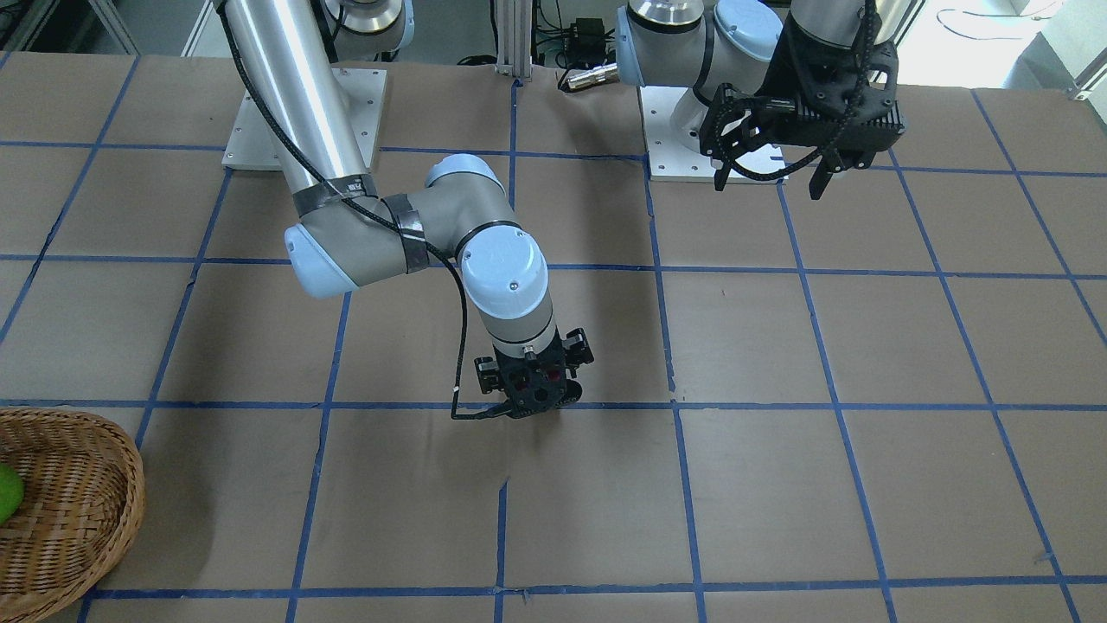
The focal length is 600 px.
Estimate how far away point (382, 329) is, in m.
0.902
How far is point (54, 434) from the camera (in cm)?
75.7
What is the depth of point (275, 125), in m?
0.553
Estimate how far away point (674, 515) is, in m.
0.792
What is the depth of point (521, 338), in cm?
61.9
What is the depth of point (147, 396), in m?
0.833
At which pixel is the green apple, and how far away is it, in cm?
(12, 488), 71.7 cm
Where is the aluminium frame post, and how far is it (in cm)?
(515, 17), 109.0 cm
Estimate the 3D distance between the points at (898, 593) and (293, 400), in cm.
83.2
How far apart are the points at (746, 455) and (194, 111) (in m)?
1.122
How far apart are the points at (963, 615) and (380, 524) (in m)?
0.735
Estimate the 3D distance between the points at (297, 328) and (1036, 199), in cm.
129.8
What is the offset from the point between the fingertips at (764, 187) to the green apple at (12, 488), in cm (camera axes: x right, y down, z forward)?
-85.0, 33.0, 13.2
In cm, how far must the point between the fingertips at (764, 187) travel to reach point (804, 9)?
18.9
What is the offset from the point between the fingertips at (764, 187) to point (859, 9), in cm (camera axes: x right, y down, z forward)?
-0.2, -7.8, -18.6
